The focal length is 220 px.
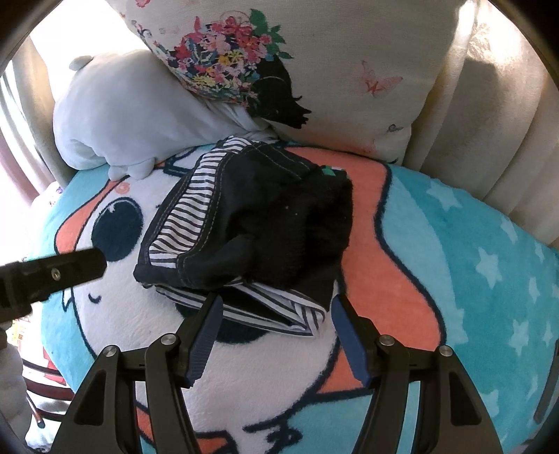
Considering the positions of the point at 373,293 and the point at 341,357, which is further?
the point at 373,293

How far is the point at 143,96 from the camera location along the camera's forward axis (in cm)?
18.2

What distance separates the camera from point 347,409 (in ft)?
0.38

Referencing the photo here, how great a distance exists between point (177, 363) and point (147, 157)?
0.940 feet

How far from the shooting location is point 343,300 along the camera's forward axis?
0.10m

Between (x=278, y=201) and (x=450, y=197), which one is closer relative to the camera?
(x=278, y=201)

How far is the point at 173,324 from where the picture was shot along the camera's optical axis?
0.514 ft

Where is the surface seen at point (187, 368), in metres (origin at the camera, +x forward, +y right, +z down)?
(0.060, -0.031, 0.044)

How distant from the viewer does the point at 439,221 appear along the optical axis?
0.19 m

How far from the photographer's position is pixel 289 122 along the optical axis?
8.13 inches

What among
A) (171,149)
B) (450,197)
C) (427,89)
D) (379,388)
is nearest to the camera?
(379,388)

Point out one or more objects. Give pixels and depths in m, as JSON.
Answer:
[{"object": "folded pants", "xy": [254, 238], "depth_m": 0.137}, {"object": "blanket", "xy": [454, 265], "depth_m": 0.168}]

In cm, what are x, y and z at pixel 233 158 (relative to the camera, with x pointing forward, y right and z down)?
(16.1, -3.4, -6.5)

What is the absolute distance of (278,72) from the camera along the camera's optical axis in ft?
0.45

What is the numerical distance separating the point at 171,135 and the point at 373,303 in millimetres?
297

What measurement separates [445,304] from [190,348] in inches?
8.34

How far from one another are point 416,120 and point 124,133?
1.228 feet

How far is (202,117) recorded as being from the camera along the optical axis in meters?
0.23
